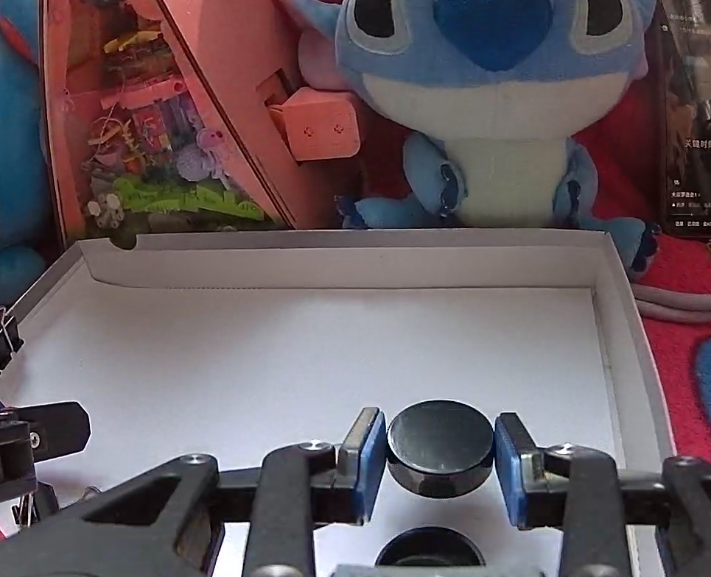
Q1. Distance of point (686, 425) from the lens? Roughly is fine. Answer in a sentence.
A1. Seen from the camera, point (686, 425) lies at a depth of 0.18 m.

Q2. what depth is point (351, 286) at
Roughly is fine. Answer in a sentence.
A2. In this image, the depth of point (351, 286) is roughly 0.27 m.

Q3. What is the depth value of point (673, 383)? Roughly is fine. Answer in a sentence.
A3. Measured from the camera, point (673, 383) is 0.19 m away.

Q4. What distance separates point (240, 18) from the camera? Roughly is fine. Answer in a sentence.
A4. Measured from the camera, point (240, 18) is 0.26 m away.

Q5. Estimate the distance that separates point (273, 111) and point (673, 383). Roughly is fine. Answer in a sentence.
A5. In the real scene, point (273, 111) and point (673, 383) are separated by 0.23 m, point to point.

Q6. How far into the scene is point (382, 257), counting from the camera? Roughly is fine. Answer in a sentence.
A6. Judging by eye, point (382, 257) is 0.26 m from the camera.

Q7. please estimate depth for point (49, 318)
Roughly is fine. Answer in a sentence.
A7. Looking through the camera, point (49, 318) is about 0.27 m away.

